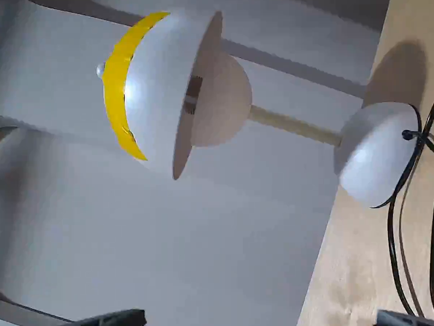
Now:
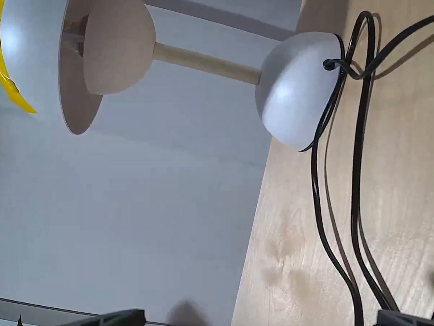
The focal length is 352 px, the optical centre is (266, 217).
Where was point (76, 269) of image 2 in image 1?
[123, 292]
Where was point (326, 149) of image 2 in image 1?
[401, 209]
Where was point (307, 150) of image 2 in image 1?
[381, 207]
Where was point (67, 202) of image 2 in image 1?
[121, 228]
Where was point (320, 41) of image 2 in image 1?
[398, 112]
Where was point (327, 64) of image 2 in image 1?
[406, 134]
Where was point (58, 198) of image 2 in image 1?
[113, 223]
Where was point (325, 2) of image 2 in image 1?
[399, 72]
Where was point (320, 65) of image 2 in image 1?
[399, 135]
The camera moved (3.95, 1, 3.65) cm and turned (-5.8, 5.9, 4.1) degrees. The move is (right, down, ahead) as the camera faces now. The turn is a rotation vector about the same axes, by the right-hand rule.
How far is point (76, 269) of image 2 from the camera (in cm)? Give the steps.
Match in image 1: (123, 292)
Lens distortion: too large to triangulate
Depth ≈ 147.2 cm
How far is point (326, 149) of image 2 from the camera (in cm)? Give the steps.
Match in image 1: (401, 209)
Lens distortion: small
With the camera's turn undone = (401, 209) rotated by (5.8, -5.9, -4.1) degrees = (360, 166)
Shift in x = 360 − 326 = 34 px
Pixels from centre = 360 − 266 = 94 px
Depth = (focal length × move right − pixels from centre × move ahead) / shift = (352 × 3.95 − 94 × 3.65) / 34 = (1390.4 − 343.1) / 34 = 1047.3 / 34 = 30.8 cm
